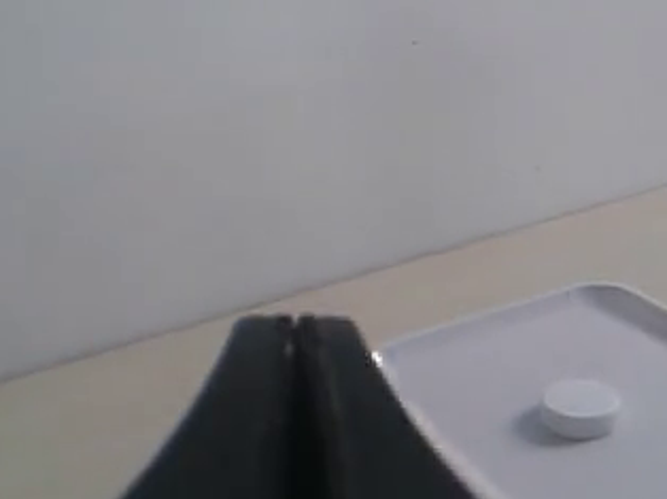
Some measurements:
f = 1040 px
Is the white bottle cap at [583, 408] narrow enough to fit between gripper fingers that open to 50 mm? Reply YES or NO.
YES
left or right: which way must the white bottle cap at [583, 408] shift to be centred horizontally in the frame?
Left
